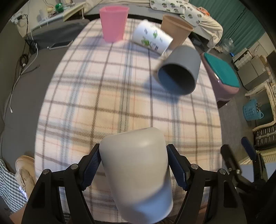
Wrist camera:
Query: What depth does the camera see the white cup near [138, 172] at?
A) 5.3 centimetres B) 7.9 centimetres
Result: B) 7.9 centimetres
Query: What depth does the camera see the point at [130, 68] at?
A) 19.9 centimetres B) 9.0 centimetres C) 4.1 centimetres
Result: A) 19.9 centimetres
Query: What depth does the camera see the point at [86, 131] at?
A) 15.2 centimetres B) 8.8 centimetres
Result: A) 15.2 centimetres
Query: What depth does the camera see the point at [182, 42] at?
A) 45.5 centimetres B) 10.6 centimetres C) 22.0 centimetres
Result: C) 22.0 centimetres
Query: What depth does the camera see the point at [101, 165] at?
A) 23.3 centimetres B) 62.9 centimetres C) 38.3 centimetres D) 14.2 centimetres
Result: D) 14.2 centimetres
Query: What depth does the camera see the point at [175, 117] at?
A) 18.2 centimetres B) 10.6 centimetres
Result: A) 18.2 centimetres
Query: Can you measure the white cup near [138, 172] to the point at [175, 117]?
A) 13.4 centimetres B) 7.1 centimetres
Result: A) 13.4 centimetres
